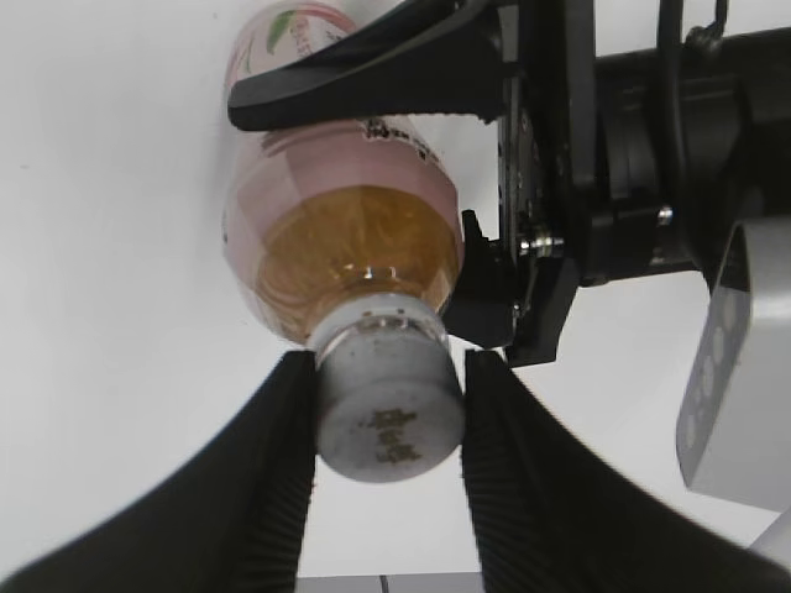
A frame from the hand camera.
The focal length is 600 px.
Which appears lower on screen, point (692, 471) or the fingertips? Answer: point (692, 471)
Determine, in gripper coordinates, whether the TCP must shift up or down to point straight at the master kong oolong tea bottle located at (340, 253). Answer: up
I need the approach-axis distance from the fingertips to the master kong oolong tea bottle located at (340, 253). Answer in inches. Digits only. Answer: 0.8
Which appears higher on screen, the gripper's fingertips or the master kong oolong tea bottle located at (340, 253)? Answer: the master kong oolong tea bottle located at (340, 253)
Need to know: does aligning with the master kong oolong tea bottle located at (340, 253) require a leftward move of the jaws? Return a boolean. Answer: true
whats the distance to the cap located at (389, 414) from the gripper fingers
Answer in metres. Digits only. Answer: 0.016
